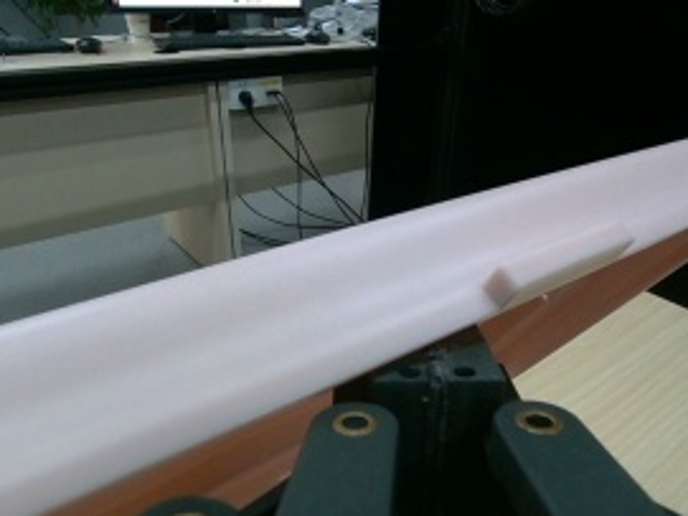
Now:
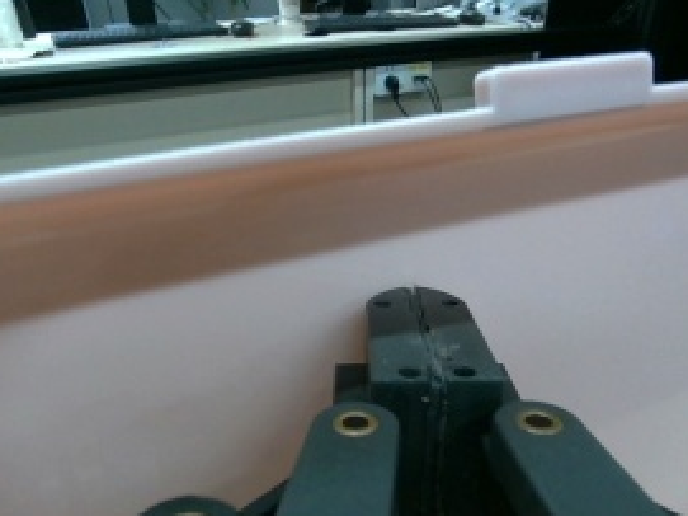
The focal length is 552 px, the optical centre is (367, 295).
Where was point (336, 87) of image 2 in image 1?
[190, 102]
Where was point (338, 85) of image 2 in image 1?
[193, 100]
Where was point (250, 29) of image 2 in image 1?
[97, 46]
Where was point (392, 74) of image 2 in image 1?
[245, 90]
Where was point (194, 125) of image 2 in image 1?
[44, 142]
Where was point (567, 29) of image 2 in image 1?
[397, 47]
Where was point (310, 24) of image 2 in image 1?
[161, 42]
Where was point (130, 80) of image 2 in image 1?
out of view
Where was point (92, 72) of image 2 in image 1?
out of view
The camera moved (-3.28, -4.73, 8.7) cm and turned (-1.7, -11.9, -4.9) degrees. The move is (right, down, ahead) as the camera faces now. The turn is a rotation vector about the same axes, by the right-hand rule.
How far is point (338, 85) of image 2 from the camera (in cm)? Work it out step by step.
In image 1: (193, 100)
Lens distortion: small
Without the rotation = (193, 100) rotated by (1.7, 11.9, 4.9) degrees = (329, 80)
Shift in x = 329 - 338 = -9 px, too small to triangulate
Depth by eye ~ 139.4 cm
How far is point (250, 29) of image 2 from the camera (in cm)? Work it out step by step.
In image 1: (97, 46)
Lens distortion: small
Without the rotation = (97, 46) rotated by (1.7, 11.9, 4.9) degrees = (246, 28)
Shift in x = 246 - 250 = -4 px, too small to triangulate
Depth by eye ~ 141.5 cm
